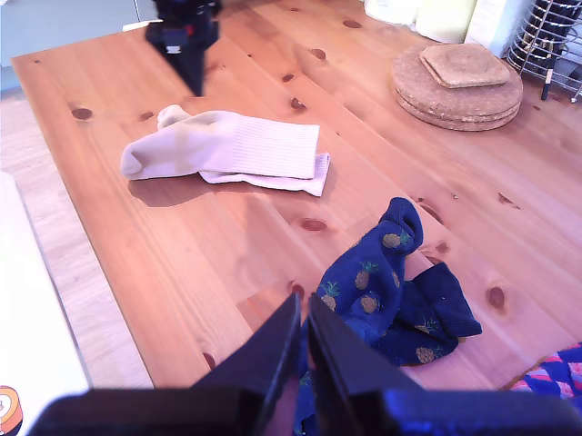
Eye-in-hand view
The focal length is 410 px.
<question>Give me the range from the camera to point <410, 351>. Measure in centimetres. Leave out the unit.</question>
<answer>33.5</answer>
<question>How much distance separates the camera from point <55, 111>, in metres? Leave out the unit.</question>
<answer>0.552</answer>
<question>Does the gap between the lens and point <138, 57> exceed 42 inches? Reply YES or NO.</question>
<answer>NO</answer>
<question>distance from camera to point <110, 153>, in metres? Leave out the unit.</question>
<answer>0.500</answer>
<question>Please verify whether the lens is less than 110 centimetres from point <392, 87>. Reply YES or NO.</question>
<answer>YES</answer>
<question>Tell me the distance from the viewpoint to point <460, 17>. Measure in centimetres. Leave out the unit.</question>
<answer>68.2</answer>
